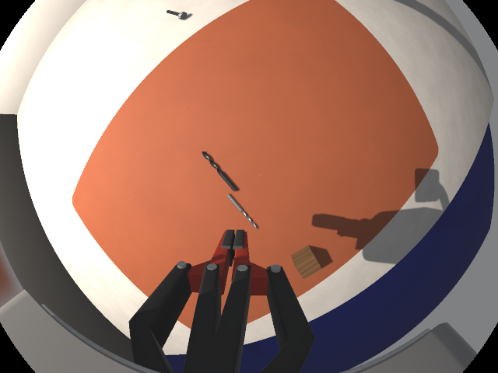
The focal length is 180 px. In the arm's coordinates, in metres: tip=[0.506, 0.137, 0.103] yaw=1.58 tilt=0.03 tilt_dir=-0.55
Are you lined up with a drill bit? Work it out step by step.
Drill bit: pixel (240, 210)
Going straight down, the gripper lands at: (242, 202)
Gap right in the image ≈ -0.003 m
Gap up in the image ≈ -0.009 m
Image right, in the arm's axes = (cos(yaw), sin(yaw)) = (cos(1.58), sin(1.58)) = (-0.009, 1.000)
Image up, in the arm's axes = (-sin(yaw), cos(yaw)) = (-1.000, -0.009)
Move = gap right × image right + gap up × image up = -0.003 × (-0.009, 1.000) + (-0.009) × (-1.000, -0.009) = (0.009, -0.003) m
Goal = tip + move = (0.506, 0.137) + (0.009, -0.003) = (0.515, 0.134) m
Distance to move = √(0.009² + (-0.003)²) = 0.009 m
Lined up (within 0.02 m)? 0.009 < 0.02, so yes
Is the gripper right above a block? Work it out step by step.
Block: pixel (306, 262)
Going straight down, the gripper lands at: (242, 202)
Gap right in the image ≈ 0.081 m
Gap up in the image ≈ -0.073 m
Image right, in the arm's axes = (cos(yaw), sin(yaw)) = (cos(1.58), sin(1.58)) = (-0.009, 1.000)
Image up, in the arm's axes = (-sin(yaw), cos(yaw)) = (-1.000, -0.009)
Move = gap right × image right + gap up × image up = 0.081 × (-0.009, 1.000) + (-0.073) × (-1.000, -0.009) = (0.072, 0.082) m
Goal = tip + move = (0.506, 0.137) + (0.072, 0.082) = (0.578, 0.219) m
Distance to move = √(0.072² + 0.082²) = 0.109 m
Lined up (within 0.02 m)? 0.109 ≥ 0.02, so no
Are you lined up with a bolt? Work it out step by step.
Bolt: pixel (180, 15)
Going straight down, the gripper lands at: (242, 202)
Gap right in the image ≈ -0.094 m
Gap up in the image ≈ 0.283 m
Image right, in the arm's axes = (cos(yaw), sin(yaw)) = (cos(1.58), sin(1.58)) = (-0.009, 1.000)
Image up, in the arm's axes = (-sin(yaw), cos(yaw)) = (-1.000, -0.009)
Move = gap right × image right + gap up × image up = -0.094 × (-0.009, 1.000) + 0.283 × (-1.000, -0.009) = (-0.282, -0.097) m
Goal = tip + move = (0.506, 0.137) + (-0.282, -0.097) = (0.224, 0.040) m
Distance to move = √((-0.282)² + (-0.097)²) = 0.298 m
Lined up (within 0.02 m)? 0.298 ≥ 0.02, so no
